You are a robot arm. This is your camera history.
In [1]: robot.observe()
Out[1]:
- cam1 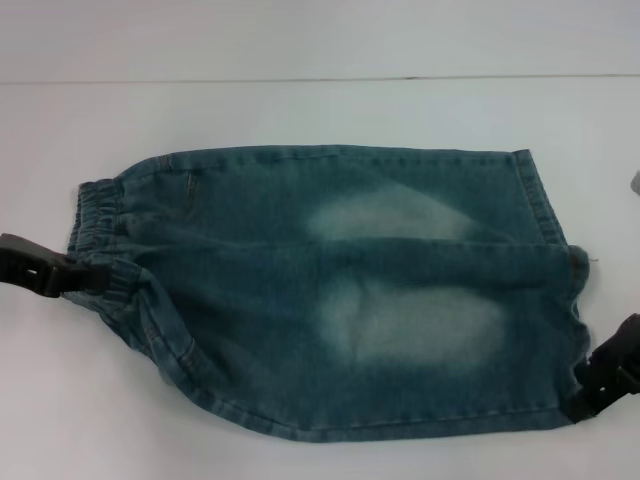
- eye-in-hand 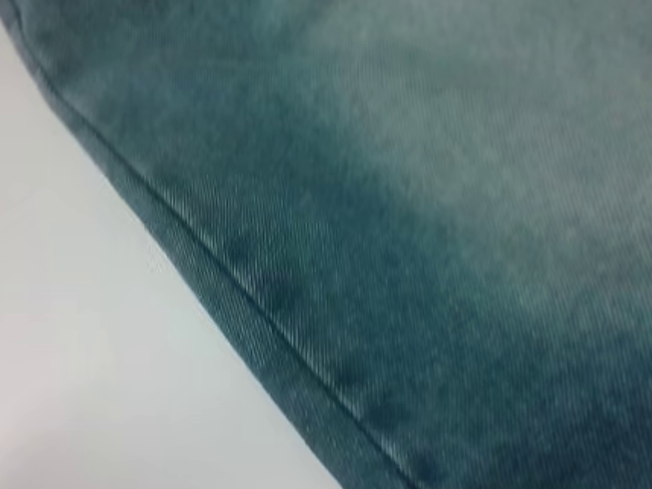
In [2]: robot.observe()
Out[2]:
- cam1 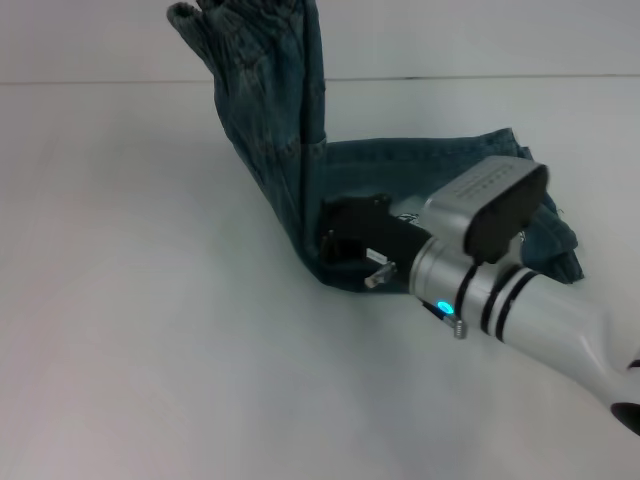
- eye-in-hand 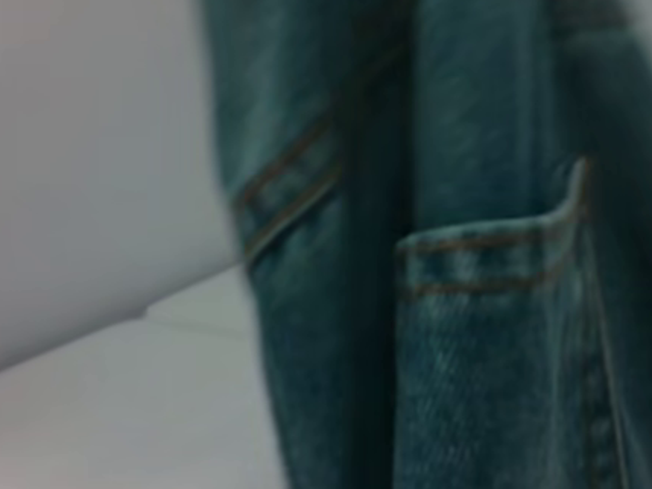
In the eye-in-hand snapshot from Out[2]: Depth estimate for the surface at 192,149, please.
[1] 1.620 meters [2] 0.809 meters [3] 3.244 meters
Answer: 2
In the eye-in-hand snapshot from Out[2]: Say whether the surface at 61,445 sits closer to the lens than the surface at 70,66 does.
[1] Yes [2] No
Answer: 1
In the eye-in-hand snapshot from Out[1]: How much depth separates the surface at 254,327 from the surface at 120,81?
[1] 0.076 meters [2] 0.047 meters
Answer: 2
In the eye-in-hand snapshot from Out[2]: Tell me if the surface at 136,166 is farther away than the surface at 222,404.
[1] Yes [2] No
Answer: 1
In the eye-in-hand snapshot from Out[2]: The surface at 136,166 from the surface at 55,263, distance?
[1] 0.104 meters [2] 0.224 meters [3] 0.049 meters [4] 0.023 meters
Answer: 1
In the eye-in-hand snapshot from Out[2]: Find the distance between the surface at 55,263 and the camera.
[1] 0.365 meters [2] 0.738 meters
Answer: 2
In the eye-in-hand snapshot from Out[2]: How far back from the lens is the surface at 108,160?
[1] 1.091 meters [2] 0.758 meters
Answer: 2
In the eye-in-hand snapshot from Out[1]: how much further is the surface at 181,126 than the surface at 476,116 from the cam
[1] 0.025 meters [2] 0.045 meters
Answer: 2
